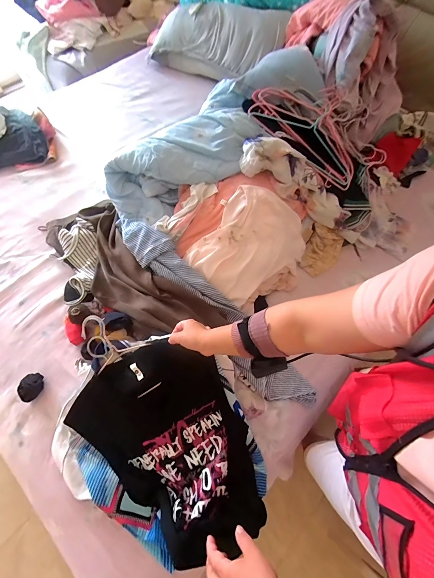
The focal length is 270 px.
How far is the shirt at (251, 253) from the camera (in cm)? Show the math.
Opposite edges: (289, 206), (220, 292)
Physical span ≈ 36.3 cm
Apparent span = sqrt((289 - 220)^2 + (292 - 206)^2) = 110 px
Depth = focal length * physical span / apparent span = 270 * 36.3 / 110 = 89.1 cm
